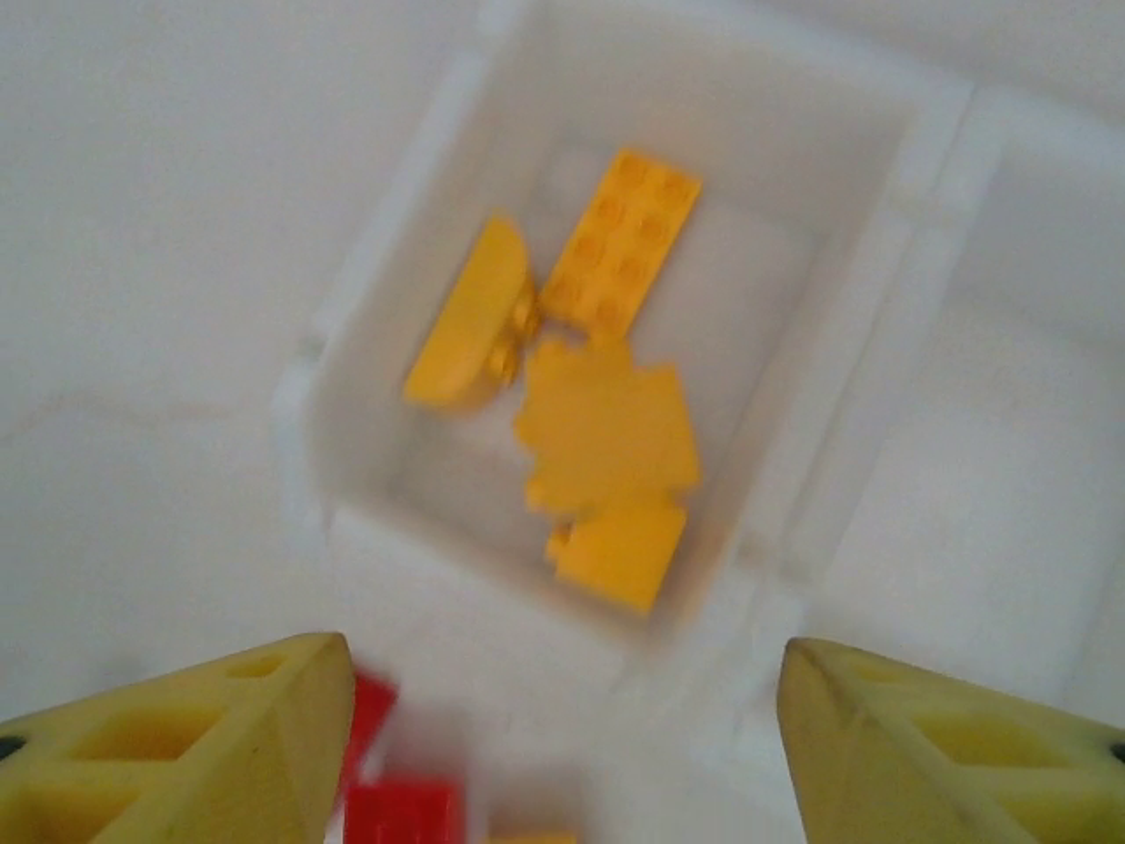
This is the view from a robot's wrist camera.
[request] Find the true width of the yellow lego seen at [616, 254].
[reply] 3.1 centimetres
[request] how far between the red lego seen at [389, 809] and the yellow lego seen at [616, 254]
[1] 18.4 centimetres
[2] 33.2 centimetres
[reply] [1]
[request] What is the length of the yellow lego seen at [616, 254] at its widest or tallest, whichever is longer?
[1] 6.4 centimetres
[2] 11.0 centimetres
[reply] [1]
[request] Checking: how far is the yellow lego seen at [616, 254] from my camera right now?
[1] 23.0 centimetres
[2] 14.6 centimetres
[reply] [1]
